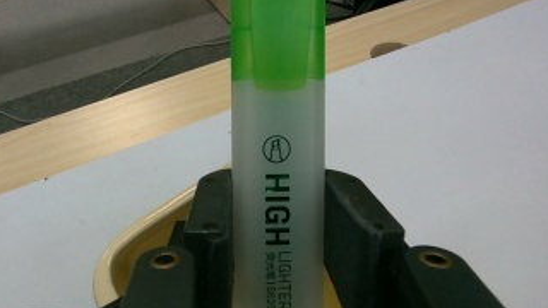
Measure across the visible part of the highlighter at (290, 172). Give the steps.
Real size: about 2.2 cm
Endpoints: (233, 172), (324, 172)
Size in pixels = 324 - 233 = 91 px
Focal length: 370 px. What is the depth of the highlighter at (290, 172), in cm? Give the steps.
Distance from the camera = focal length * real size / size in pixels = 370 * 2.2 / 91 = 8.9 cm
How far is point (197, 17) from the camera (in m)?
1.724
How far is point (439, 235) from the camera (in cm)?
24.4
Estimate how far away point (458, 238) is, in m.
0.242
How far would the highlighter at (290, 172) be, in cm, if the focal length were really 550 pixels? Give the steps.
Distance from the camera = focal length * real size / size in pixels = 550 * 2.2 / 91 = 13.3 cm
